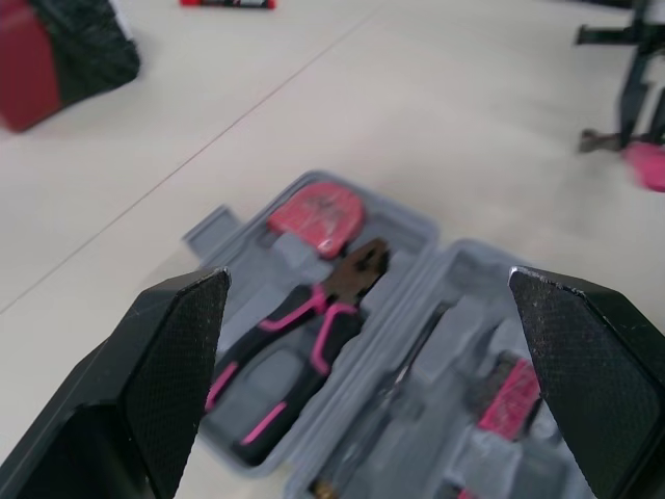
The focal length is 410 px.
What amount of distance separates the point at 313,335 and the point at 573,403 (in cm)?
18.5

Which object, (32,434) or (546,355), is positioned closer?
(32,434)

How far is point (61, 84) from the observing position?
0.417 metres

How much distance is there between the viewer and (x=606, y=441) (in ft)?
0.220

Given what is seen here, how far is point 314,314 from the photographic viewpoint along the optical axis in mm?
255

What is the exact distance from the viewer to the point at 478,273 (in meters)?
0.273

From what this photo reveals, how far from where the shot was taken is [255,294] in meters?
0.261

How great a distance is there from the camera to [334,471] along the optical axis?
0.663 feet

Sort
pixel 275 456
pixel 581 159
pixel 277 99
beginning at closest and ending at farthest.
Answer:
pixel 275 456 < pixel 581 159 < pixel 277 99

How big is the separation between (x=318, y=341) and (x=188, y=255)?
135 mm

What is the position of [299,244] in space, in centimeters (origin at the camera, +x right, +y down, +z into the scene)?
(-2.5, -0.4, 28.1)

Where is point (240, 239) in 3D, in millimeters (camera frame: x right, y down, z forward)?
(-67, -8, 288)

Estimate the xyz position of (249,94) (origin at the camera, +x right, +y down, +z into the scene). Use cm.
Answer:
(-9.4, -17.0, 44.2)

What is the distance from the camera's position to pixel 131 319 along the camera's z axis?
68 mm

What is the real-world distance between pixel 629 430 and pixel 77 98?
1.743 ft

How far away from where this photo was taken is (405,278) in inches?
10.25

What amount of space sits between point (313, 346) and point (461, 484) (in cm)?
10.5

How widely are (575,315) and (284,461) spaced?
0.166m

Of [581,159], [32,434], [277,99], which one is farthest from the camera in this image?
[277,99]

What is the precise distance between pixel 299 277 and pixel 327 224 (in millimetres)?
44

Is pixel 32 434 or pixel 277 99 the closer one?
pixel 32 434

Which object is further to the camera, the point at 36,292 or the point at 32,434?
the point at 36,292

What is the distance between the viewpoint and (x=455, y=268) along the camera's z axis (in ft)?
0.906
